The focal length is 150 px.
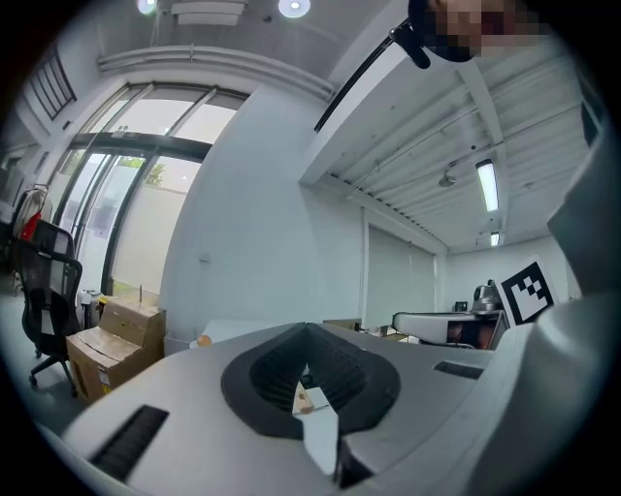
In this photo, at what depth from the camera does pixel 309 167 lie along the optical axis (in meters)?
1.532

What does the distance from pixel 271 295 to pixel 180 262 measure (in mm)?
929

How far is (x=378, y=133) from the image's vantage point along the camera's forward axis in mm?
1211

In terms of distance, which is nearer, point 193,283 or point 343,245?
point 193,283

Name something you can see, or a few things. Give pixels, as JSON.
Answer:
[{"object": "wooden handle", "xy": [305, 406]}]

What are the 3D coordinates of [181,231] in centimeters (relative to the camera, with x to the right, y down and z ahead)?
(-122.2, -15.6, 112.4)

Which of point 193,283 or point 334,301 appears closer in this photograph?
point 193,283

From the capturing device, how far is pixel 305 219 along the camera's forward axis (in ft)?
5.729

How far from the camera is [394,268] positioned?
271.3cm

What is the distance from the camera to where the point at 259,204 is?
152.1cm

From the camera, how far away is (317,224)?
1.815 m

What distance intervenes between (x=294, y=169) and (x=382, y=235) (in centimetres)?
204.7

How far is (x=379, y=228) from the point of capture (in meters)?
2.619

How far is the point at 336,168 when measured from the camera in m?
1.827

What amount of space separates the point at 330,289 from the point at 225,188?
1660 millimetres

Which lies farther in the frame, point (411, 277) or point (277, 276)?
point (411, 277)

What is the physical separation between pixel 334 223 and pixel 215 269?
4.926 ft

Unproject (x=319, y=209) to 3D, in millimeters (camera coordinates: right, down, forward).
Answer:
(119, -493, 1870)
